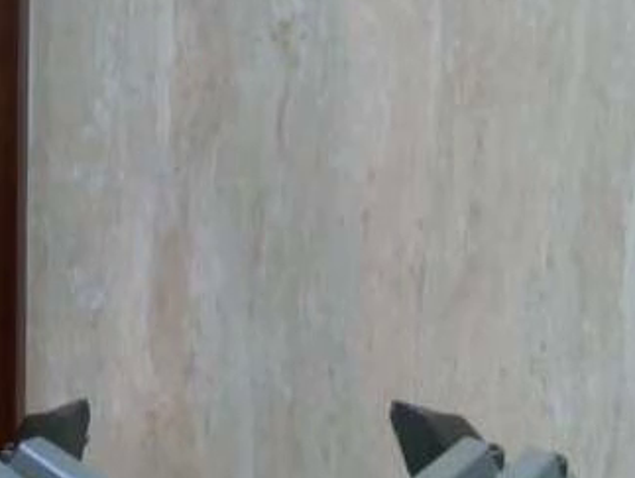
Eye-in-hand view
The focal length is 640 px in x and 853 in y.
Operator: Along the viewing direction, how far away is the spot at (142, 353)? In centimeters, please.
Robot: 37.6
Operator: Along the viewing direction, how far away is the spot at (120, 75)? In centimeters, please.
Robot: 35.5
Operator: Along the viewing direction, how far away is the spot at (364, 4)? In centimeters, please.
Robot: 37.3
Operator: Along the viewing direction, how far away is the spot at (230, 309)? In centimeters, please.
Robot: 38.1
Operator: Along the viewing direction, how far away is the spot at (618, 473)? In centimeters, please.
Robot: 43.1
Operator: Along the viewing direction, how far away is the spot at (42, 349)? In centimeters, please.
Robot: 36.5
